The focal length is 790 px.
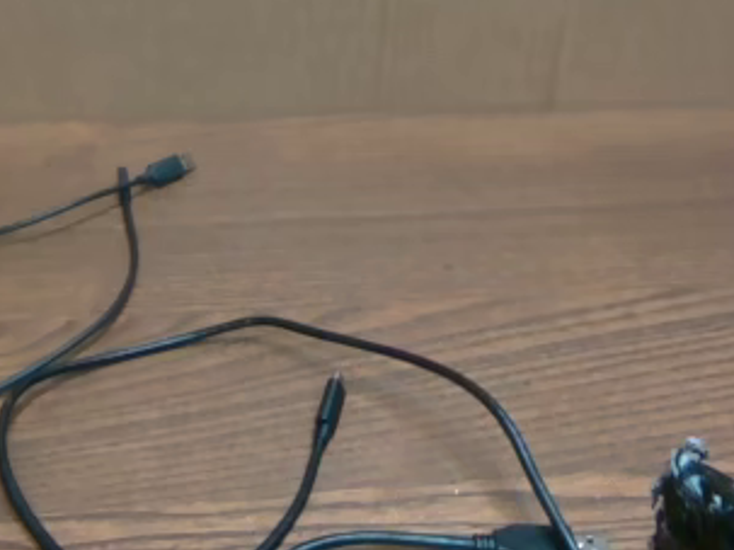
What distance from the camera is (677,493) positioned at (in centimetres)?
9.8

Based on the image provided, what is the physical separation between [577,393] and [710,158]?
310mm

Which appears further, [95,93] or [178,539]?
[95,93]

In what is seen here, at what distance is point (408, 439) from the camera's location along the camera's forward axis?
339mm

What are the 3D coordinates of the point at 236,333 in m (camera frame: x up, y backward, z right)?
(-0.028, -0.387, -0.065)

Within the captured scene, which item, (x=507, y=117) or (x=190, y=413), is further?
(x=507, y=117)

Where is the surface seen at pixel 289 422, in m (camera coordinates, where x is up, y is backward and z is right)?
(-0.063, -0.341, -0.034)

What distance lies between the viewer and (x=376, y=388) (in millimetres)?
363

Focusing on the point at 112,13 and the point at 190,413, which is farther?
the point at 112,13

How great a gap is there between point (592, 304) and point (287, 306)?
0.16 metres

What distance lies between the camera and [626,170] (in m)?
0.57

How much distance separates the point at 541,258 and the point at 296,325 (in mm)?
159

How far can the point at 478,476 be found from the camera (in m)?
0.33

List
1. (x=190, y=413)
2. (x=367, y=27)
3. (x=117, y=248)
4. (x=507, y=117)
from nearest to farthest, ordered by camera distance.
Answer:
(x=190, y=413), (x=117, y=248), (x=367, y=27), (x=507, y=117)

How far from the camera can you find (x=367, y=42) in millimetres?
599

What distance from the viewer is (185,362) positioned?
365 mm

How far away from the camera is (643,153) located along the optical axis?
597mm

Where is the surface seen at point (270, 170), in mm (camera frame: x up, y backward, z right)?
(71, -533, -67)

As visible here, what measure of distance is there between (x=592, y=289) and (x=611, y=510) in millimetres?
153

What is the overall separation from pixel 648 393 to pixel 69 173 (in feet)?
1.22

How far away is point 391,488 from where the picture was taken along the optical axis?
31.6 centimetres

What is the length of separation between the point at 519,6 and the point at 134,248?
36.1 cm

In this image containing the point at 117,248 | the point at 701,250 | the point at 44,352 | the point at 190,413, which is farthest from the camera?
the point at 701,250
